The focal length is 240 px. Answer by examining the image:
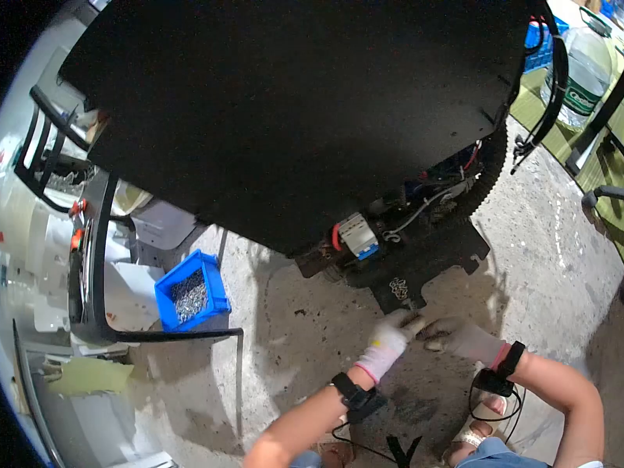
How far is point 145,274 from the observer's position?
30.24 inches

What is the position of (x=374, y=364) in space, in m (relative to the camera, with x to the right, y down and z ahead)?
(0.085, 0.185, 0.298)

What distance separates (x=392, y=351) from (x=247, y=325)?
0.467 metres

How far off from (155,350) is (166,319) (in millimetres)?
280

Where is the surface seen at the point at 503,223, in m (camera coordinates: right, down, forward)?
(0.476, -0.034, 0.465)

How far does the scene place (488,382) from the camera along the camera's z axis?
0.249m

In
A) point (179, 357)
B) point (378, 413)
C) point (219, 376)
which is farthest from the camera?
point (179, 357)

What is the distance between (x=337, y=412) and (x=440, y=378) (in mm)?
318

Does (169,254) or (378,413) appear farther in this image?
(169,254)

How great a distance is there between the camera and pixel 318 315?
0.572 m

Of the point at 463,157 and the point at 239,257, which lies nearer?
the point at 463,157

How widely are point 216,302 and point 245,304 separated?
0.102 meters

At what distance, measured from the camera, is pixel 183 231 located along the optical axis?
0.803 m

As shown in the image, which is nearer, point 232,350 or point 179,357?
point 232,350

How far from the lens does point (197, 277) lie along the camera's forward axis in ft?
2.446

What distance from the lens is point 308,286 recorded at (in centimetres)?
60.1

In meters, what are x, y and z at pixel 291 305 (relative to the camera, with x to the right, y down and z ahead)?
(-0.057, 0.184, 0.606)

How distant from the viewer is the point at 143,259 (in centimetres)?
79.8

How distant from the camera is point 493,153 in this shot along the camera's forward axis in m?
0.326

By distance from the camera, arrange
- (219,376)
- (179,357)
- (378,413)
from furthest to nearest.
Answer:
(179,357) → (219,376) → (378,413)

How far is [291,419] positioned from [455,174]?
18.23 inches

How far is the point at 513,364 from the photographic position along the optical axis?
0.699 feet

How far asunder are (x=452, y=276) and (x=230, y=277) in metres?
0.623
